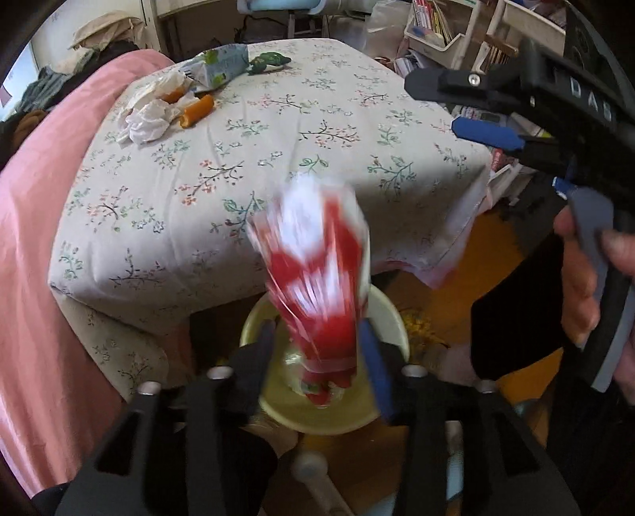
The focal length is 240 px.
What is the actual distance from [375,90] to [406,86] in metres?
0.224

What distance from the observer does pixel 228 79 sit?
0.852ft

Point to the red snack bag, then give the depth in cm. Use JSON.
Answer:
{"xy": [317, 286], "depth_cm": 11.7}

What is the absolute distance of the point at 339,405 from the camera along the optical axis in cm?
32.0

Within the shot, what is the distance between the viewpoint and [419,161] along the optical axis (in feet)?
0.630

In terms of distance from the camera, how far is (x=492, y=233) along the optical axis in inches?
28.27

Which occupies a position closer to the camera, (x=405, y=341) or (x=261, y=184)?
(x=261, y=184)

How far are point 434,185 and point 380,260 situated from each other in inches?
6.75

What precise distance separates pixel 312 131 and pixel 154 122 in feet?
0.552

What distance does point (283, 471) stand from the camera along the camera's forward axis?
14.56 inches

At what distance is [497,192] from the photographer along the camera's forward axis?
0.620 meters

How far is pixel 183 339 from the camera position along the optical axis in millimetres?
343

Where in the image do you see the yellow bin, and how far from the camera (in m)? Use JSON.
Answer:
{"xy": [380, 313], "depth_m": 0.332}

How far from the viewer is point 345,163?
7.20 inches

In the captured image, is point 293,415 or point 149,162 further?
point 293,415

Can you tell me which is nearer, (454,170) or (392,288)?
(454,170)

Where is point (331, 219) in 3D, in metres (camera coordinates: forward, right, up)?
(0.120, 0.007, 0.023)

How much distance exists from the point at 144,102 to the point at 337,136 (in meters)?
0.213

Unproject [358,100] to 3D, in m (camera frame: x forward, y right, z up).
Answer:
(0.239, 0.048, 0.197)
